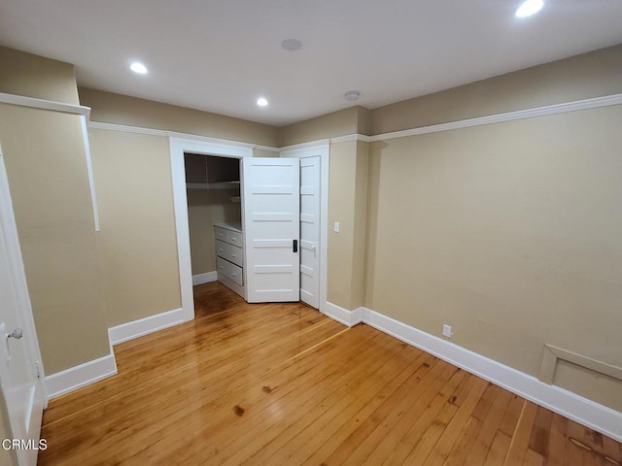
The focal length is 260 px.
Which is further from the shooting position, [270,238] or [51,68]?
[270,238]

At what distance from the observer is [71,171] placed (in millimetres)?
1980

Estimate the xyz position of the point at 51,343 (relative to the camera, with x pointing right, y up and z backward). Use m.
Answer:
(-2.02, -0.86, -2.00)

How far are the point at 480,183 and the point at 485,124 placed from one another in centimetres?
49

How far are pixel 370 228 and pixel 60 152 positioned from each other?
2.91 m

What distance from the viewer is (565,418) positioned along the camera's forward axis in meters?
1.90

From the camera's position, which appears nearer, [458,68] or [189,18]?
[189,18]

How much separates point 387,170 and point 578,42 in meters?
1.60

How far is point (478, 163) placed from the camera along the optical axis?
2.24 meters

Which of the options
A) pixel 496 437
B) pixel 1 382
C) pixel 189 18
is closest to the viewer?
pixel 1 382

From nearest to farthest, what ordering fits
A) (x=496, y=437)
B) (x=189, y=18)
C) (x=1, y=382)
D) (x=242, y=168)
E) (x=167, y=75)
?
(x=1, y=382)
(x=189, y=18)
(x=496, y=437)
(x=167, y=75)
(x=242, y=168)

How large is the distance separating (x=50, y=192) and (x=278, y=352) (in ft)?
7.64

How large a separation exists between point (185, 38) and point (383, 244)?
2.55 meters

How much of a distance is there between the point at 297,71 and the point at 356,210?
4.99 ft

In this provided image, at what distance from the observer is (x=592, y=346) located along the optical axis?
5.95ft

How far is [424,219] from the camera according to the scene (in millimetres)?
2641

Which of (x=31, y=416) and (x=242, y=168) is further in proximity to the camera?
(x=242, y=168)

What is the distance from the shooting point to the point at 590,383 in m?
1.84

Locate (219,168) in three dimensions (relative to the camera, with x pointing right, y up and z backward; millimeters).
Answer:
(-1704, 1199, -4777)

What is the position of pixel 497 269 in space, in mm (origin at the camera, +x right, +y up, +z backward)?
(1591, -312, -2201)

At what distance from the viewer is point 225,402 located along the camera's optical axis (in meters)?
2.02

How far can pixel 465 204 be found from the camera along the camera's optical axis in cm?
235

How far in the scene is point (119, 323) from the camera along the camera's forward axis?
2.76m
